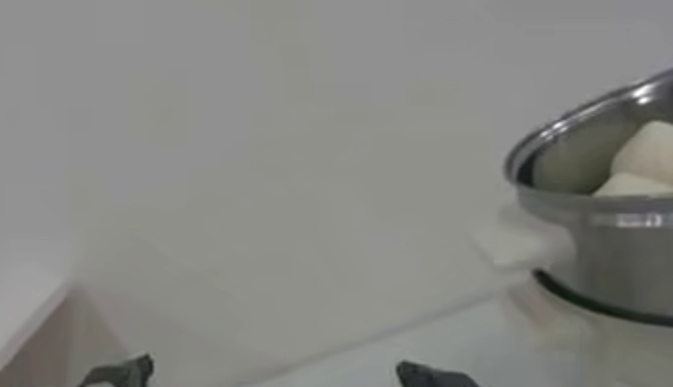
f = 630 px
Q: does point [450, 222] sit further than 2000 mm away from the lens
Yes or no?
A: No.
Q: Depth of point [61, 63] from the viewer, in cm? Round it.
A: Somewhere near 67 cm.
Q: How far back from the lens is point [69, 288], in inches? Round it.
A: Somewhere near 28 in.
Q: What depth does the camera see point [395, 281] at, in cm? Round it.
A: 74 cm.
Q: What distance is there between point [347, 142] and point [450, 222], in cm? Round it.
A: About 15 cm, straight-line.
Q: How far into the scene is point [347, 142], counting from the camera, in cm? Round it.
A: Point [347, 142] sits about 70 cm away.
